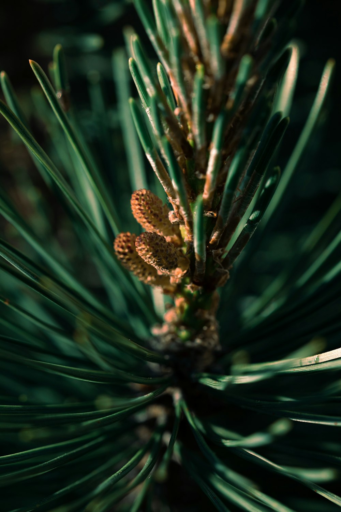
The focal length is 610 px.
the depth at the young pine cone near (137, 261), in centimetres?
11.1 centimetres
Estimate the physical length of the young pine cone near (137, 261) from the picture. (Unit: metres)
0.013 metres
